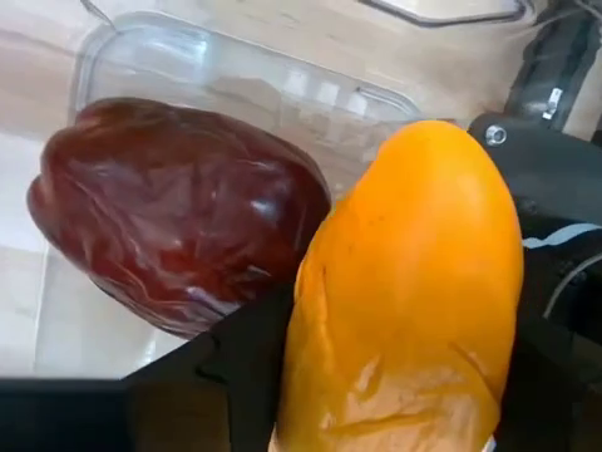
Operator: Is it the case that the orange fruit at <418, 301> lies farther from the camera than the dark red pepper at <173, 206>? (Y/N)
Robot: N
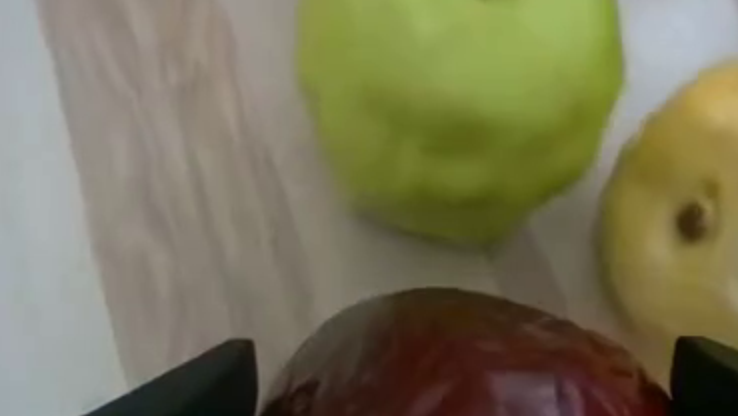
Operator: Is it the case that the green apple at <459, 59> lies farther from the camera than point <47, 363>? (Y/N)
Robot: N
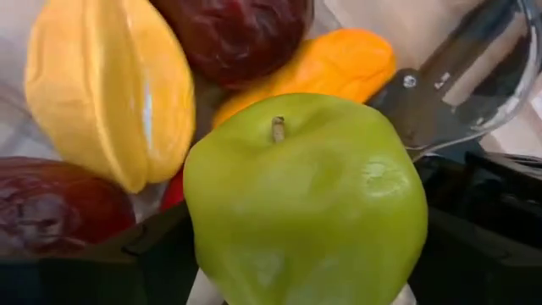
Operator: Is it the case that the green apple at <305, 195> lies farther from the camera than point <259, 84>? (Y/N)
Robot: N
